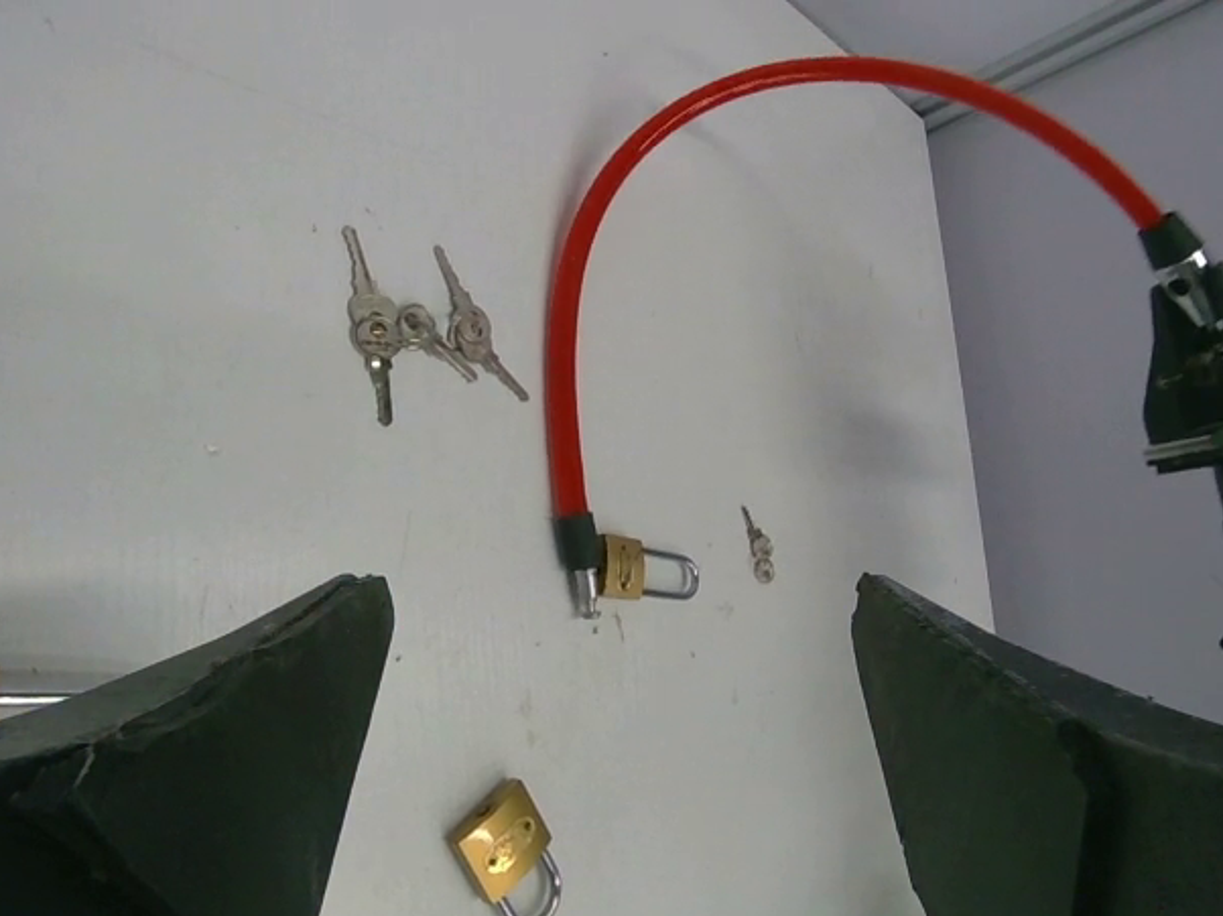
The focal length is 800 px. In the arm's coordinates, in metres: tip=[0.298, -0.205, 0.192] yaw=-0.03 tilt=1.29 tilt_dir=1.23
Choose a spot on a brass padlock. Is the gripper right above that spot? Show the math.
Brass padlock: pixel (500, 841)
Going straight down, the gripper lands at: (245, 643)
Gap right in the picture ≈ 0.103 m
Gap up in the picture ≈ -0.069 m
Picture right, in the arm's axes = (cos(yaw), sin(yaw)) = (cos(-0.03), sin(-0.03)) = (1.000, -0.030)
Picture up, in the arm's axes = (-sin(yaw), cos(yaw)) = (0.030, 1.000)
Move = gap right * picture right + gap up * picture up = 0.103 * (1.000, -0.030) + (-0.069) * (0.030, 1.000) = (0.101, -0.072) m
Goal = tip + move = (0.298, -0.205) + (0.101, -0.072) = (0.399, -0.277) m
Length of the move = sqrt(0.101^2 + (-0.072)^2) = 0.124 m
Lined up (within 0.02 m)? 0.124 >= 0.02, so no
